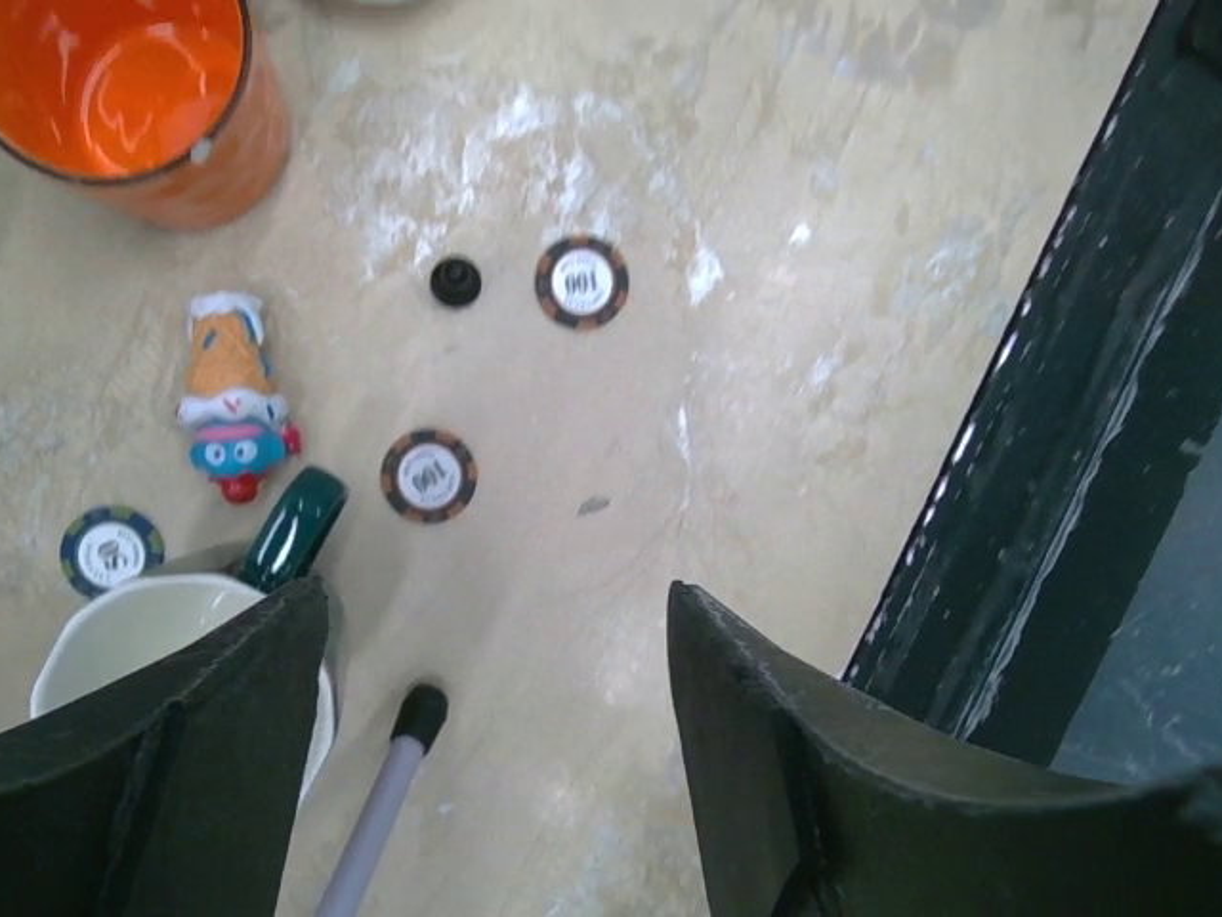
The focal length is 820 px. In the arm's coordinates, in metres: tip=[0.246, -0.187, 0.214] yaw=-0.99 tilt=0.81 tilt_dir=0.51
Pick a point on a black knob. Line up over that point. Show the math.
Black knob: pixel (457, 277)
Where the gripper would land: (479, 506)
Gap right in the image ≈ -0.010 m
Gap up in the image ≈ 0.095 m
Image right, in the arm's axes = (cos(yaw), sin(yaw)) = (cos(-0.99), sin(-0.99)) = (0.549, -0.836)
Image up, in the arm's axes = (-sin(yaw), cos(yaw)) = (0.836, 0.549)
Move = gap right · image right + gap up · image up = -0.010 · (0.549, -0.836) + 0.095 · (0.836, 0.549) = (0.074, 0.061) m
Target = tip + move = (0.246, -0.187) + (0.074, 0.061) = (0.320, -0.126) m
Distance to move = √(0.074² + 0.061²) = 0.096 m
Lined up before the move (within 0.02 m)? 0.096 ≥ 0.02, so no
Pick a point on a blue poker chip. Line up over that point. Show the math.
Blue poker chip: pixel (113, 545)
Where the gripper would land: (479, 506)
Gap right in the image ≈ -0.149 m
Gap up in the image ≈ -0.015 m
Image right, in the arm's axes = (cos(yaw), sin(yaw)) = (cos(-0.99), sin(-0.99)) = (0.549, -0.836)
Image up, in the arm's axes = (-sin(yaw), cos(yaw)) = (0.836, 0.549)
Move = gap right · image right + gap up · image up = -0.149 · (0.549, -0.836) + (-0.015) · (0.836, 0.549) = (-0.094, 0.116) m
Target = tip + move = (0.246, -0.187) + (-0.094, 0.116) = (0.152, -0.071) m
Distance to move = √((-0.094)² + 0.116²) = 0.149 m
Lined up before the move (within 0.02 m)? 0.149 ≥ 0.02, so no
